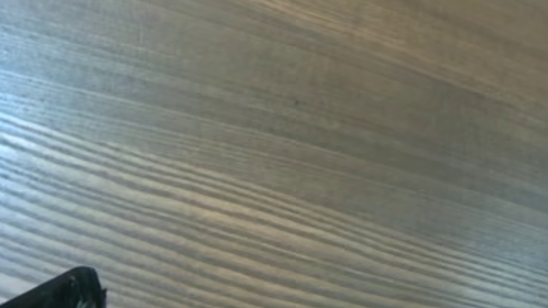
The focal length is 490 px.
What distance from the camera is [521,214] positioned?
0.36m

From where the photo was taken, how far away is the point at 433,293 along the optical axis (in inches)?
13.07

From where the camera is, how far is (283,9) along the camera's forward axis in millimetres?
349

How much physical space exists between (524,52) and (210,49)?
25.9 centimetres

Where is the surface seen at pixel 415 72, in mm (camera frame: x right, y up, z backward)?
(107, 62, -361)

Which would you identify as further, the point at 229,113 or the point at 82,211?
the point at 229,113

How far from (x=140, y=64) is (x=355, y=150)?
15.2 centimetres

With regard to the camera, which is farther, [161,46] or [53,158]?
[161,46]

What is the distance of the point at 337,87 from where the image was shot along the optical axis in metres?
0.35

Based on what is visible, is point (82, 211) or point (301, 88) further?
point (301, 88)

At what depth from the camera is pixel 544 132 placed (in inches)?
14.79

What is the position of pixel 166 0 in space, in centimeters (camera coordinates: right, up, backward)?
(-7.0, 10.2, -33.3)

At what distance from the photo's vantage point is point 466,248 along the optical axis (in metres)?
0.34

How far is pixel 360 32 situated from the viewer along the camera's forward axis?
0.36 m

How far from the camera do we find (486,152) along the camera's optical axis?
361mm

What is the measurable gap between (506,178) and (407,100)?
9.9 centimetres

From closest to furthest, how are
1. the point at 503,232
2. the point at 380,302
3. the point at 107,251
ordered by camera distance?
the point at 107,251 < the point at 380,302 < the point at 503,232

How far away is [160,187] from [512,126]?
0.27m

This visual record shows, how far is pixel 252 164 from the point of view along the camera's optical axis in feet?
1.06

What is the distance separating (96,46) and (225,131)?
9.4cm

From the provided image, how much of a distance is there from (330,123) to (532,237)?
179 millimetres

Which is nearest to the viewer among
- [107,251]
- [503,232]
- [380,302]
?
[107,251]

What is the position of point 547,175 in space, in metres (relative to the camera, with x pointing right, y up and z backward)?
(0.218, -0.018, -0.368)
